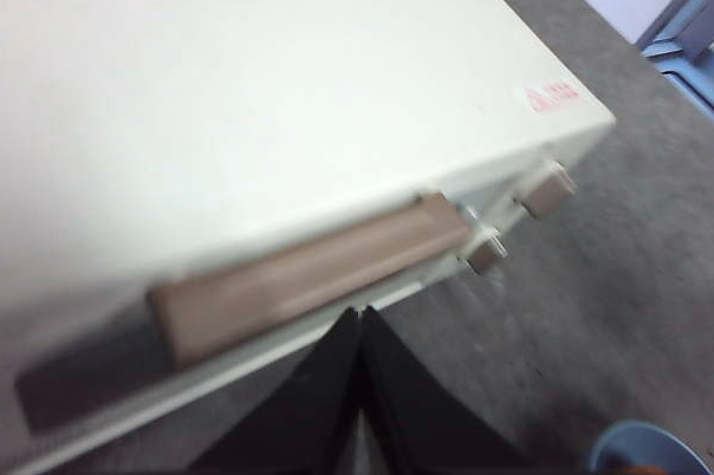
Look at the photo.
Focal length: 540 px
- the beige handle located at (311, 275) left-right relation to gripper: left
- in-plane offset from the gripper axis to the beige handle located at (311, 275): left 1.9 centimeters, down 2.6 centimeters
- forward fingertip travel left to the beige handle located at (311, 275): 6.8 centimeters
